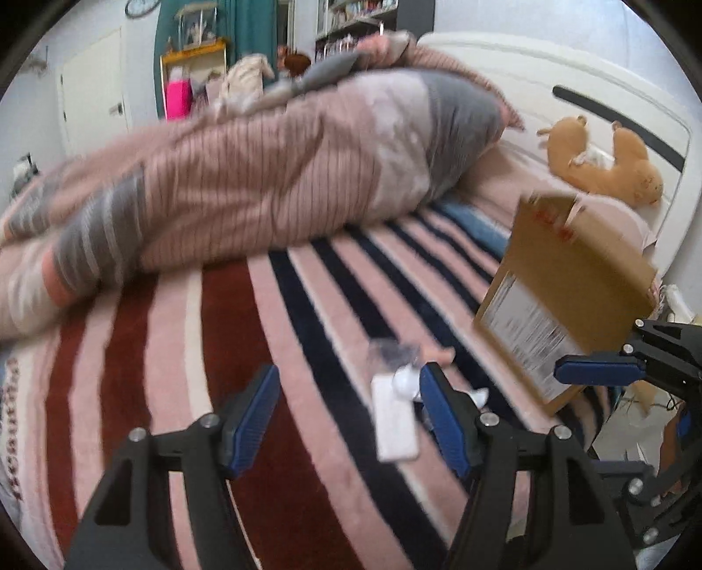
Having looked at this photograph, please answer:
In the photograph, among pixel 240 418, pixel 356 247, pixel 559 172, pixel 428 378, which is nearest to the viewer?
pixel 240 418

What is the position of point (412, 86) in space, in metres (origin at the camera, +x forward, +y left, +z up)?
(0.377, -0.117, 0.391)

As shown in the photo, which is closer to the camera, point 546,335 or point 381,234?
point 546,335

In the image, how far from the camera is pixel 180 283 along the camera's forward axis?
13.34 inches

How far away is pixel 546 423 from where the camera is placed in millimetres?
209

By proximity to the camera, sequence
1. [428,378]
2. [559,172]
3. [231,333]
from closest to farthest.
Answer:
[428,378], [231,333], [559,172]

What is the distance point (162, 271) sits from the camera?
1.157 ft

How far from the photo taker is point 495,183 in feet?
1.68

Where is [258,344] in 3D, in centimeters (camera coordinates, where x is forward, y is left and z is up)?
(27.7, 9.9, -5.3)

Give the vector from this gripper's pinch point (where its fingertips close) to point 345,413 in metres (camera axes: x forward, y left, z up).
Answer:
(0.099, 0.004, -0.072)

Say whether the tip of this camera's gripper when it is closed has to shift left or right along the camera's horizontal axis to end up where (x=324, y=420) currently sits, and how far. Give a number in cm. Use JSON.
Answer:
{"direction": "left", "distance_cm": 2.2}

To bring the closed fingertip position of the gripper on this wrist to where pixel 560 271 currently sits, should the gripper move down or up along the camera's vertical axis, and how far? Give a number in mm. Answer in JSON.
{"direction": "up", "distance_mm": 56}

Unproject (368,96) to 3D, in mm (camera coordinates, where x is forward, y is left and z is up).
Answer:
(361, -31, 337)

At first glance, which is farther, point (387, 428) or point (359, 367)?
point (359, 367)

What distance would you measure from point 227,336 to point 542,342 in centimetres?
33.5

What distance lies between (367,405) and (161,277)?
1.162 ft

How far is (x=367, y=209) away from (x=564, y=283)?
31.9 centimetres

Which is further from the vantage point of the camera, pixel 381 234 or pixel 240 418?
pixel 381 234

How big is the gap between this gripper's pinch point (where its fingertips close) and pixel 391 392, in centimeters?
11.9

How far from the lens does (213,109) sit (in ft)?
1.04

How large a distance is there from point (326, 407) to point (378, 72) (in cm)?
58.8

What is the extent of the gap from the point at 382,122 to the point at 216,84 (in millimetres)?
2258

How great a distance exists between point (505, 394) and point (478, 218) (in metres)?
0.40

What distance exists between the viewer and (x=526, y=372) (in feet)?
0.78

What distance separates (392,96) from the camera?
369 millimetres

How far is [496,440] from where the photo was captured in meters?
0.06

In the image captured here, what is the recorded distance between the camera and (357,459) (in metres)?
0.20
